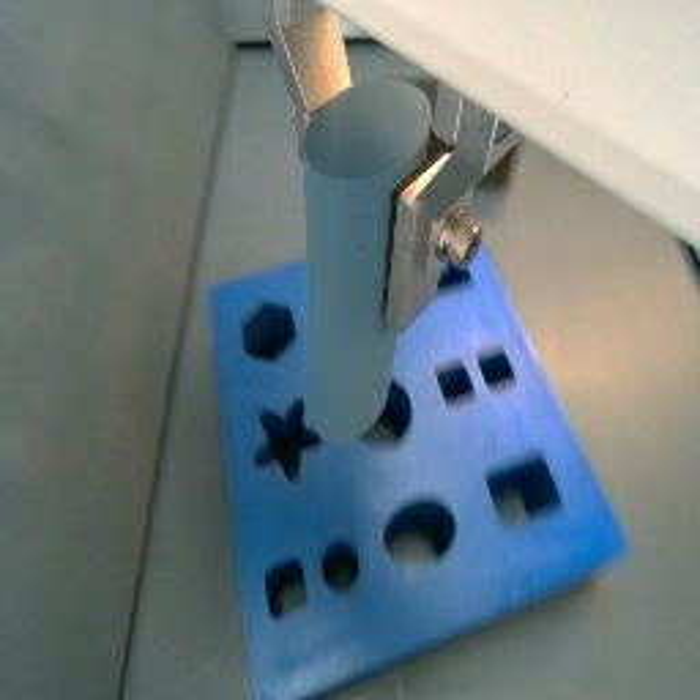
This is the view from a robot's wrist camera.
Query: Would pixel <83, 217> be more than 600 mm from the camera in this shot?
Result: No
Query: Find the depth of pixel <296, 321>.
Result: Approx. 329 mm
Query: Say which is nearer to the lens: pixel <132, 534> or pixel <591, 406>.
Result: Pixel <132, 534>
